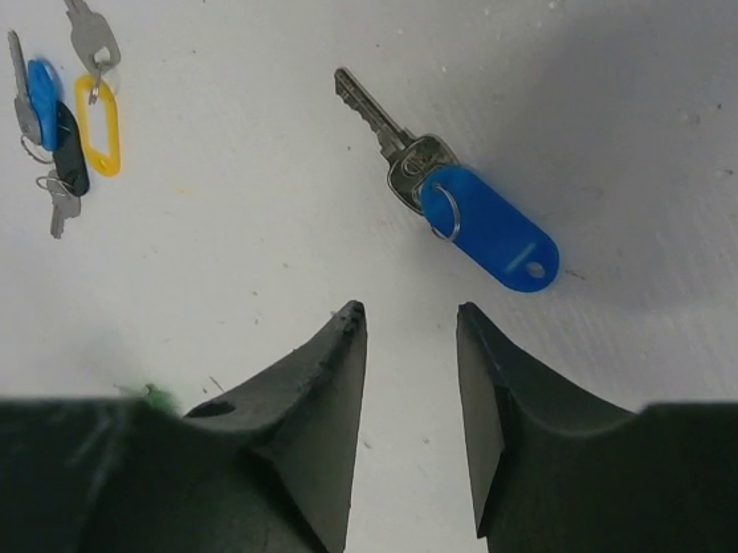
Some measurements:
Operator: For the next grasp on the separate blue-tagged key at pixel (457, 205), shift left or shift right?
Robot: right
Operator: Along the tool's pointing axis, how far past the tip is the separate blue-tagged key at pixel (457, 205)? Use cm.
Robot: 3
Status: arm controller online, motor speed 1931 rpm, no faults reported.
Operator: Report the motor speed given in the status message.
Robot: 1931 rpm
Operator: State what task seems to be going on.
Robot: The gripper seems to be getting ready to pick up a key with a tag.
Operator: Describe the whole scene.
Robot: A dark two-fingered gripper is over a pale, speckled surface. A key with a blue tag lies by itself near the fingers, while a group of keys with blue, black and yellow tags sits in the upper left. A blurry green object is partly visible behind the left finger.
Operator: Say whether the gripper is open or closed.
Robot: Open
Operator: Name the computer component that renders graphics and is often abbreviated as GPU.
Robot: Graphics processing unit
